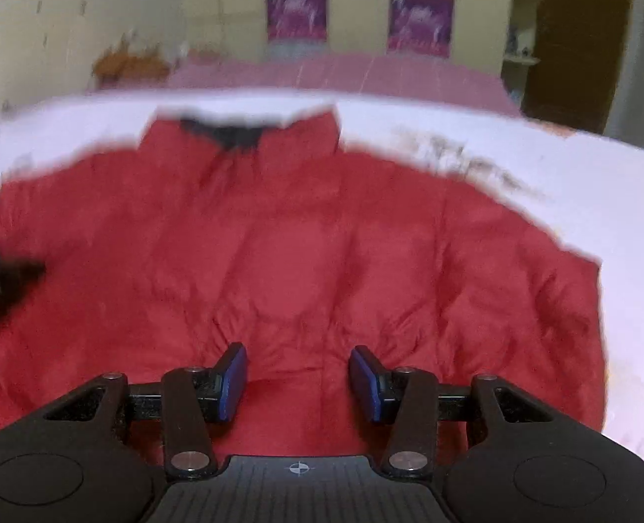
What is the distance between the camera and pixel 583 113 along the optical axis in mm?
2136

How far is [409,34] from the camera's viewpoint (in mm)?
1771

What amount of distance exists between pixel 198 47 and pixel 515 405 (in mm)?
2458

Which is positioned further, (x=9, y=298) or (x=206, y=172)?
(x=206, y=172)

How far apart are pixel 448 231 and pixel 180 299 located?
15.5 cm

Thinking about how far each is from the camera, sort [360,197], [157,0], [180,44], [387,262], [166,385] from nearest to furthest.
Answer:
1. [166,385]
2. [387,262]
3. [360,197]
4. [157,0]
5. [180,44]

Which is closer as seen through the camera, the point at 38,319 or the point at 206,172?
the point at 38,319

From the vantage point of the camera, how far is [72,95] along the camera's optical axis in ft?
3.87

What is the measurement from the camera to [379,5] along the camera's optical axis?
5.510 ft

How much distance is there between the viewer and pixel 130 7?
4.402ft

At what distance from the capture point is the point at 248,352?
0.15 metres

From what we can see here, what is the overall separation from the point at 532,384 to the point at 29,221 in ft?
1.06

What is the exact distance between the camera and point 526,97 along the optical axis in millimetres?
2183

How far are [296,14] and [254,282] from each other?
7.070ft

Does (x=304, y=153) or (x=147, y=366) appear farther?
(x=304, y=153)

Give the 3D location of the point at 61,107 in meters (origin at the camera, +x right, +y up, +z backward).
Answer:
(-0.409, 0.248, -0.446)

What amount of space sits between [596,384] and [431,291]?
0.09 metres

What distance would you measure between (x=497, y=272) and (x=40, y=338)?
0.771 ft

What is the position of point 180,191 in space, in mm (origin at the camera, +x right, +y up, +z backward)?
(-95, 48, -237)

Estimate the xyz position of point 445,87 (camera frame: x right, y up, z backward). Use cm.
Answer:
(46.9, 65.2, -123.7)

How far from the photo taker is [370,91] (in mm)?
1156

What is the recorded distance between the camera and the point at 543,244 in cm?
20.3

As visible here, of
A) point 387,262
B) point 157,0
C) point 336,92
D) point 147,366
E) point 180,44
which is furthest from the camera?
point 180,44
